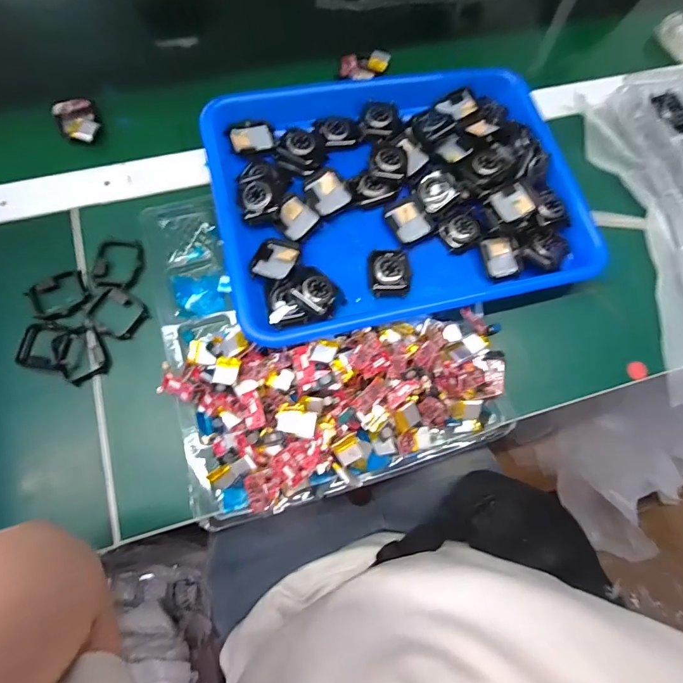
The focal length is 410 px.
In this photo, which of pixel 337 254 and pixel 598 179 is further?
pixel 598 179

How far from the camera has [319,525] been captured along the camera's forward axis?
0.48 m

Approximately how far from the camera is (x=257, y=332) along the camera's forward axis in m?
0.32

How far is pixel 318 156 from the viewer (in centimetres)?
37.6

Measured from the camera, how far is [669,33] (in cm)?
46.7

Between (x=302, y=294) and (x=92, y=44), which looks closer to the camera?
(x=302, y=294)

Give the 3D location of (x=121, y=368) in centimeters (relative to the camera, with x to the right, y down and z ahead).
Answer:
(-18.5, 2.3, 35.0)

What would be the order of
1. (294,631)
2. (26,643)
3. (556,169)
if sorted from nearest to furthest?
(26,643) → (294,631) → (556,169)

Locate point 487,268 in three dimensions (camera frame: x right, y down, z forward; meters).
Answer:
(0.132, -0.066, 0.361)

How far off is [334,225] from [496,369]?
0.19 m

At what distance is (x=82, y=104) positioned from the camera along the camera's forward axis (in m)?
0.41

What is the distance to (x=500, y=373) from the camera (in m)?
0.34

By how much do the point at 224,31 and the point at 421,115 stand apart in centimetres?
92.0

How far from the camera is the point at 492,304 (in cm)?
37.2

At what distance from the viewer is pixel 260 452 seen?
12.27 inches

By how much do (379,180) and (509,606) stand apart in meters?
0.34

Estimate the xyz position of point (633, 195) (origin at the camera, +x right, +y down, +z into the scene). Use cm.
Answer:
(29.7, -14.8, 40.1)

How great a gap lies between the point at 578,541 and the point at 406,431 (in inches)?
10.55

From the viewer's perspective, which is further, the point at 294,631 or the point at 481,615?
the point at 294,631

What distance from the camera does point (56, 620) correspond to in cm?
16.2

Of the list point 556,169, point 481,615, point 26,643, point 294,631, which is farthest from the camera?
point 556,169

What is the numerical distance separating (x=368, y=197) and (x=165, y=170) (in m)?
0.21

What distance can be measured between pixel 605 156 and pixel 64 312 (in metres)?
0.54
